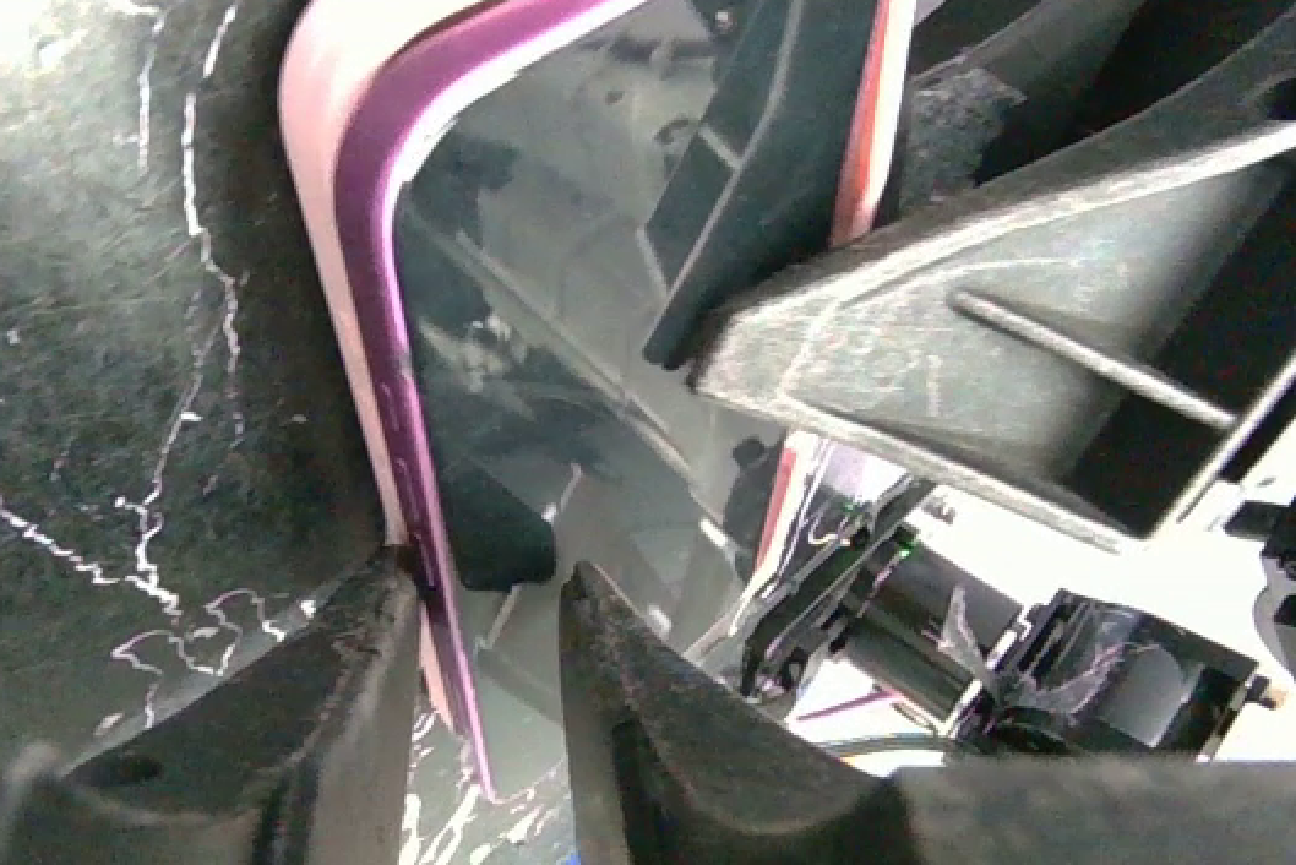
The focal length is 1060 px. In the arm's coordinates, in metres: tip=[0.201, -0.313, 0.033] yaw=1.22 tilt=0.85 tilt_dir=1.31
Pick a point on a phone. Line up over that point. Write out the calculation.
Phone: pixel (596, 67)
Going straight down, the gripper lands at: (486, 570)
Error right in the image ≈ 0.013 m
Error up in the image ≈ 0.071 m
Image right, in the arm's axes = (cos(yaw), sin(yaw)) = (cos(1.22), sin(1.22)) = (0.344, 0.939)
Image up, in the arm's axes = (-sin(yaw), cos(yaw)) = (-0.939, 0.344)
Move = error right × image right + error up × image up = 0.013 × (0.344, 0.939) + 0.071 × (-0.939, 0.344) = (-0.062, 0.037) m
New position = tip + move = (0.201, -0.313) + (-0.062, 0.037) = (0.139, -0.276) m
Distance to move = √((-0.062)² + 0.037²) = 0.072 m
Lined up before moving (within 0.02 m)? 0.072 ≥ 0.02, so no
